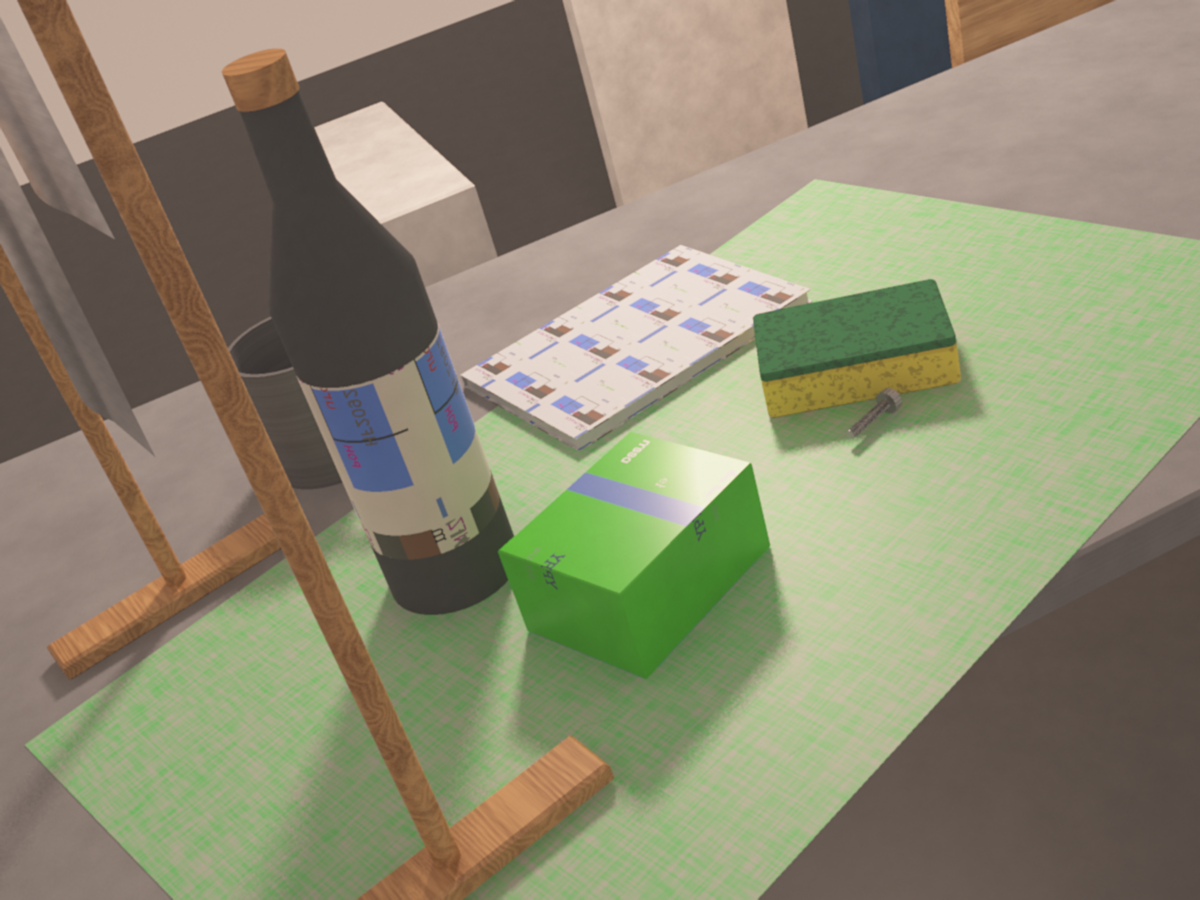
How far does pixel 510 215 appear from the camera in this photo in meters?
3.541

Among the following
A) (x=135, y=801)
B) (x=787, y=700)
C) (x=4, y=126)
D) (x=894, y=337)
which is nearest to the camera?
(x=4, y=126)

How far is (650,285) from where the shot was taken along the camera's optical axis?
98.0 cm

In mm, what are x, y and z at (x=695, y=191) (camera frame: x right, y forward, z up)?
(78, 1119, 211)

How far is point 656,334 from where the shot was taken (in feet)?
3.020

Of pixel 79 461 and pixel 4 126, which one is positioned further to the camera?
pixel 79 461

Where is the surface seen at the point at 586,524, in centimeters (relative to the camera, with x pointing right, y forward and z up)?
(-0.7, 68.7, -3.7)

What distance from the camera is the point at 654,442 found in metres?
0.732

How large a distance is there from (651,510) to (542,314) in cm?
35.7

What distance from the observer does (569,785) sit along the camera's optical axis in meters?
0.607

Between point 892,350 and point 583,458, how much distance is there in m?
0.195

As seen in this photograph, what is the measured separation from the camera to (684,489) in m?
0.690

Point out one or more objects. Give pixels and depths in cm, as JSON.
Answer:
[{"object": "sponge", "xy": [855, 348], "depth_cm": 80.3}, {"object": "book", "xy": [630, 345], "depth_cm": 91.7}]

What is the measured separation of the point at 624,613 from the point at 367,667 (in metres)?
0.156

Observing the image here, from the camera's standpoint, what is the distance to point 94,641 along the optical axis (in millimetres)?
787

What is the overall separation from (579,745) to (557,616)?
3.19 inches

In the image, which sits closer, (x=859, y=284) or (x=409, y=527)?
(x=409, y=527)

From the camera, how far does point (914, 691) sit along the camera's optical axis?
61.8cm
